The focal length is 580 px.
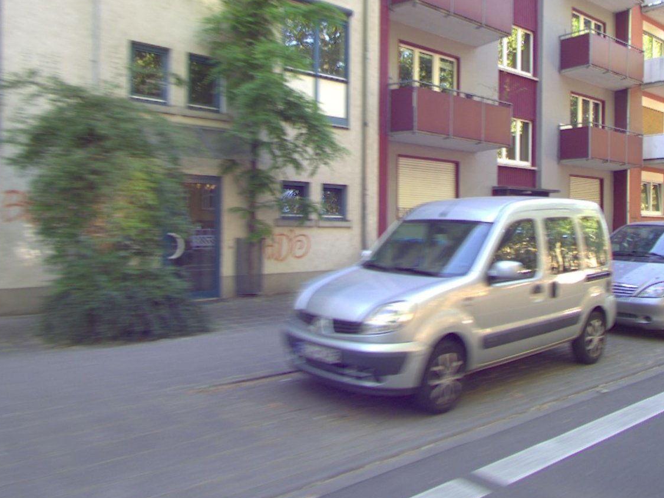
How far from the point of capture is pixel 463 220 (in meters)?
5.54

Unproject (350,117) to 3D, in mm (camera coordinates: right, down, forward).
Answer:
(407, -2753, 12578)

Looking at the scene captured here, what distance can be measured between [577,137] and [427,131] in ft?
23.7

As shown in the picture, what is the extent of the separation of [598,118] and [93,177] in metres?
18.7

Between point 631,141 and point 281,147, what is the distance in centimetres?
1386

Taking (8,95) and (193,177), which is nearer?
(8,95)

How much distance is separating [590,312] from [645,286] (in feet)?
6.92

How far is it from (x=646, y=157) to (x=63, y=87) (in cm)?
2005

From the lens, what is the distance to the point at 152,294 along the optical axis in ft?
24.1

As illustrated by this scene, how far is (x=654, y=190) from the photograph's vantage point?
2184 centimetres

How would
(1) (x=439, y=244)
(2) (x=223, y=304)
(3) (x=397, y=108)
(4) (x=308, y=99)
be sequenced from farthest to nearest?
(3) (x=397, y=108) → (4) (x=308, y=99) → (2) (x=223, y=304) → (1) (x=439, y=244)

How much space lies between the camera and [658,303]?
7543mm

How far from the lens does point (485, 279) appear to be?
498 centimetres

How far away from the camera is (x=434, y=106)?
13167mm

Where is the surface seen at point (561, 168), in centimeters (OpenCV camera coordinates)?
(742, -250, 1846)

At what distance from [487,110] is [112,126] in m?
9.73

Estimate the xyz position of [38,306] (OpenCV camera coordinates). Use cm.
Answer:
(-346, 64, 713)

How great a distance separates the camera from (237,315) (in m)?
8.94

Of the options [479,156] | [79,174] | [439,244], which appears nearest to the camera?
[439,244]

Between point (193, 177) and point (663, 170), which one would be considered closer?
point (193, 177)

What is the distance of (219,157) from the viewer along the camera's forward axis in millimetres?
10734

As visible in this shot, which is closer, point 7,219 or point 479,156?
point 7,219

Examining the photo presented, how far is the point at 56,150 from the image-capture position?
728 centimetres
